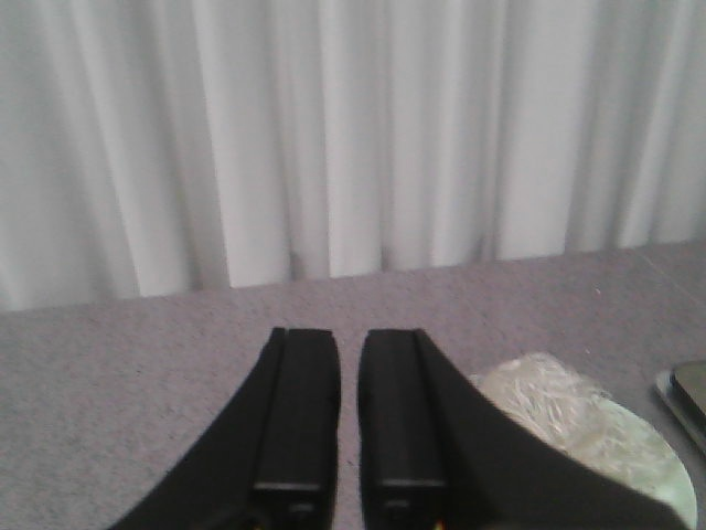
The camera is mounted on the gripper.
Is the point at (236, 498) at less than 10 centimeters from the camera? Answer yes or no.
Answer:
yes
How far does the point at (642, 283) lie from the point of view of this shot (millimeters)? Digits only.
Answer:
666
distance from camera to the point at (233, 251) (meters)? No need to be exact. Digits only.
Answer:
0.69
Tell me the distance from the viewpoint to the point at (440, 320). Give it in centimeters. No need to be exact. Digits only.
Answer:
62
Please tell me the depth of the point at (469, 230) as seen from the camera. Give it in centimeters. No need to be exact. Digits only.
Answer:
74
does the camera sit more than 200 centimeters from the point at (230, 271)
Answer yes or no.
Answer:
no
